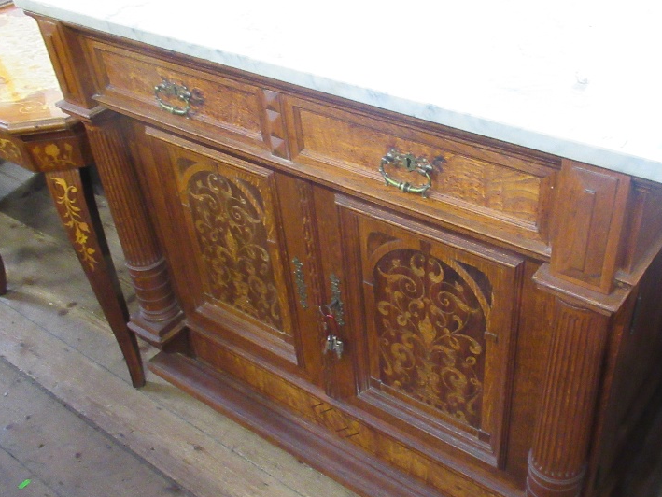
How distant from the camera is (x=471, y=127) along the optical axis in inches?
32.0

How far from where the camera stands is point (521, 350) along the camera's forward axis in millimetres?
999

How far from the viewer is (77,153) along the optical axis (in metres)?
1.44

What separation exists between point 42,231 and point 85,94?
1.10 meters

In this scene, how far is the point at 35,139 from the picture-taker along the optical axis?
142cm

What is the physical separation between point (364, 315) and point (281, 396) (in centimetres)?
40

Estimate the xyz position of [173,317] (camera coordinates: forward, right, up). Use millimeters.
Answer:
(1590, -329, -144)

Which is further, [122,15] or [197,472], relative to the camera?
[197,472]

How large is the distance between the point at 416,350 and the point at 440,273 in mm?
175

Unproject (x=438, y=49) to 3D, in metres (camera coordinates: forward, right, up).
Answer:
(0.94, 0.14, 0.25)

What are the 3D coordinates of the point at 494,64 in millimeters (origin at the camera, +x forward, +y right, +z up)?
(897, 197, 221)

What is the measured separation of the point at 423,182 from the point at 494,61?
169mm

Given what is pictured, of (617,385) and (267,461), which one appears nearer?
(617,385)

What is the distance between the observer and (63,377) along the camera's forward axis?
178cm

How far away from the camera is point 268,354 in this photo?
144 centimetres

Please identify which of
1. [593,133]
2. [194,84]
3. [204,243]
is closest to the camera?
[593,133]

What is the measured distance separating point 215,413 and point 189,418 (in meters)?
0.06

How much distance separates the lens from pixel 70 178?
146cm

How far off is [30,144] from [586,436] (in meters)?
1.10

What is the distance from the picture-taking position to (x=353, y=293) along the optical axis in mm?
1169

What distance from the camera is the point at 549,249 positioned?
33.3 inches

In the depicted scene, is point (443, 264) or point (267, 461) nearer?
point (443, 264)

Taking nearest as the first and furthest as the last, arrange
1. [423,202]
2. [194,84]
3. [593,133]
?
[593,133] → [423,202] → [194,84]
